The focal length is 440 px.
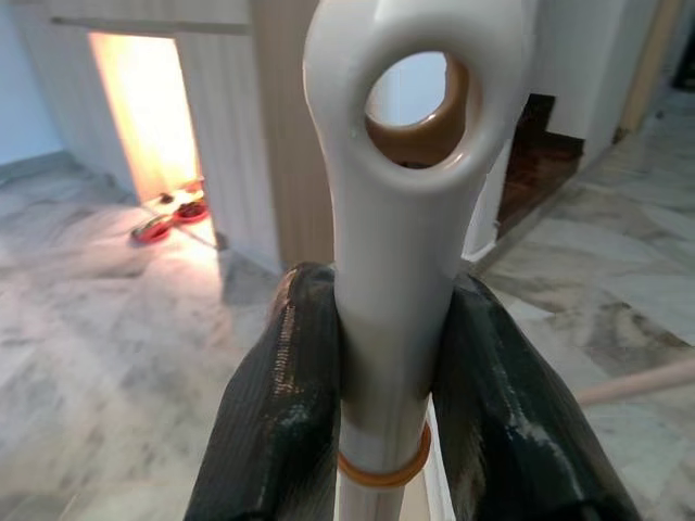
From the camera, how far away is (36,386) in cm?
109.9

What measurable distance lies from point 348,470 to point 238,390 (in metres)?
0.05

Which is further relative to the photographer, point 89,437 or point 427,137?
point 89,437

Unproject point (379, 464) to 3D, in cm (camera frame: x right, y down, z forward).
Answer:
(0.6, 4.5, 9.8)

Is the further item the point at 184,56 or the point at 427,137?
the point at 184,56

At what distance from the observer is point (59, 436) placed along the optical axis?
98.4 centimetres

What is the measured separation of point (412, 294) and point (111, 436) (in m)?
1.13

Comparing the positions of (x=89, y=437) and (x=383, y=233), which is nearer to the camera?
(x=383, y=233)

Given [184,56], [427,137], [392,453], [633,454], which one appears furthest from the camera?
[184,56]

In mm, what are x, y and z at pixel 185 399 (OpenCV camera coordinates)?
(-401, 337, 1058)

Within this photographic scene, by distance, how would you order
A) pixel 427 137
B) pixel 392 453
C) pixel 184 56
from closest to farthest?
pixel 427 137 → pixel 392 453 → pixel 184 56

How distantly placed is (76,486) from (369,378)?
1.08m

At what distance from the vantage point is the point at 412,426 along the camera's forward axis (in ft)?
0.30

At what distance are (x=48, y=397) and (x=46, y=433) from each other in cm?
10.8

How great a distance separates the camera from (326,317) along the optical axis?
72mm

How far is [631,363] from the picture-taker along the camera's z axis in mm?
1126

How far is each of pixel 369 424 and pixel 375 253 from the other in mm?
40

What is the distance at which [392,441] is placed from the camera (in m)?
0.09

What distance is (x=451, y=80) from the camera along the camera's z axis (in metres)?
0.06

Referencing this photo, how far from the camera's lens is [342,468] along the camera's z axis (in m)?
0.10

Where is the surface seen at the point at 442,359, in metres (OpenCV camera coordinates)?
(0.016, 0.018, 0.078)

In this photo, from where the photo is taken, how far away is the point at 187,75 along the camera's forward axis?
1.28m
